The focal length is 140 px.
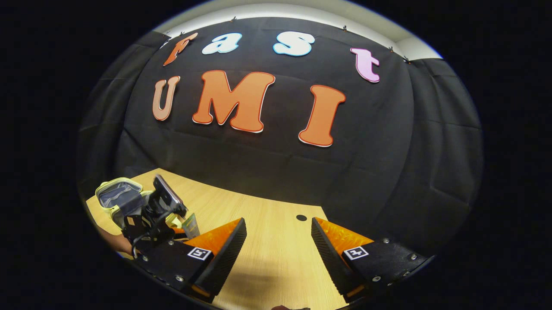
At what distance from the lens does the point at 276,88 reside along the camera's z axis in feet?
1.63

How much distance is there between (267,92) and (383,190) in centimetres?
83.7

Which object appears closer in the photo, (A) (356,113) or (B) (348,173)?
(A) (356,113)

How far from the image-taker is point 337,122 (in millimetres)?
532

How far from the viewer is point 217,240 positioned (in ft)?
0.31

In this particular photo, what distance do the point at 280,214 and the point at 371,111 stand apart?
70.3cm

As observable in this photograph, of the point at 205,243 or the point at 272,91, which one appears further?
the point at 272,91

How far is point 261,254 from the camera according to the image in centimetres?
39.7

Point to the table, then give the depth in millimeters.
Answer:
(276, 241), 477 millimeters

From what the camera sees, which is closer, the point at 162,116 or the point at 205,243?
the point at 205,243

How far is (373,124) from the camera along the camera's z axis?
1.677ft

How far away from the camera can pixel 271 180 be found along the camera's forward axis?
0.67 metres

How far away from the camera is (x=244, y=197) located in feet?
2.34

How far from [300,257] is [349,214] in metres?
0.48

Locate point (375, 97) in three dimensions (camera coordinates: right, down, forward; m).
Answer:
(0.465, -0.373, 0.451)

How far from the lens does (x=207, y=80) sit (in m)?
0.48

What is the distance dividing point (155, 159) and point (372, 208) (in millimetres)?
1422

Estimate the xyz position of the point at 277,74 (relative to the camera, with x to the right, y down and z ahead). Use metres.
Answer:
(0.014, -0.441, 0.470)
